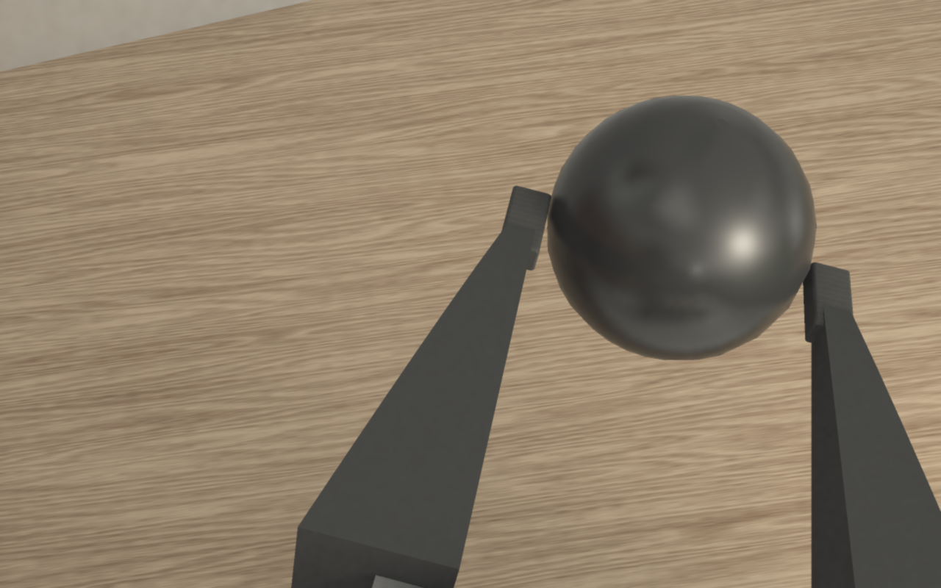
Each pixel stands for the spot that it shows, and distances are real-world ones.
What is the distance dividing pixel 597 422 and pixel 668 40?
42.47 inches

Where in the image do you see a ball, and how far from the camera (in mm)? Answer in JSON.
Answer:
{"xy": [681, 228], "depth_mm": 250}

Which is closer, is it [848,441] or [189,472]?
[848,441]

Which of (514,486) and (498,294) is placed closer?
(498,294)

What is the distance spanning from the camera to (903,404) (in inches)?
70.56

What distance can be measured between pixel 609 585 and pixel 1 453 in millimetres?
1026

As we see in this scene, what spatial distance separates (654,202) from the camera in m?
0.252

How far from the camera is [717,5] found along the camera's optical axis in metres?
2.598

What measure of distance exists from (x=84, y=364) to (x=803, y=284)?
1.873 metres

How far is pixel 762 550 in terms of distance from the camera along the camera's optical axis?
5.364ft

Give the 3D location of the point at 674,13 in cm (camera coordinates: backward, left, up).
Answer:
(-258.9, -47.3, 65.0)

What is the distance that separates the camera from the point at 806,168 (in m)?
2.192

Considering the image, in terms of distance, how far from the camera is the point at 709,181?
25.1 cm

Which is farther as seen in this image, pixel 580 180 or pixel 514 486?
pixel 514 486

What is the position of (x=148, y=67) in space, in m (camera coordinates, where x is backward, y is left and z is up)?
(-2.598, 0.750, 0.526)

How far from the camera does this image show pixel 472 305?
0.795 ft

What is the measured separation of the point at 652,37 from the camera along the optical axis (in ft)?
8.300

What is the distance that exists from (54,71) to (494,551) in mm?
1656
